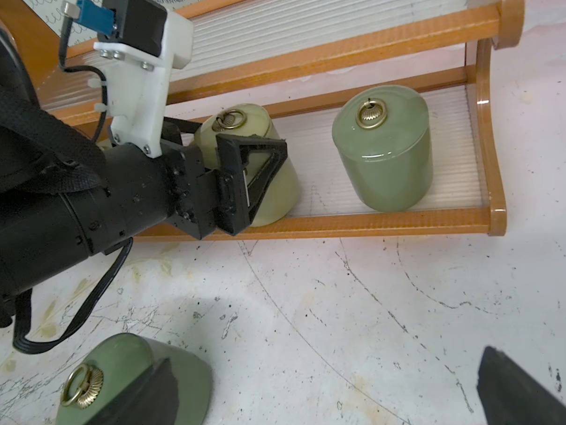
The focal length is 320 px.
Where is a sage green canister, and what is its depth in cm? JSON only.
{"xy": [381, 125], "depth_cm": 22.7}
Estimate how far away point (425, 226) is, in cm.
26.0
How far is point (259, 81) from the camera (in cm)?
21.6
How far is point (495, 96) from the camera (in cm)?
34.3
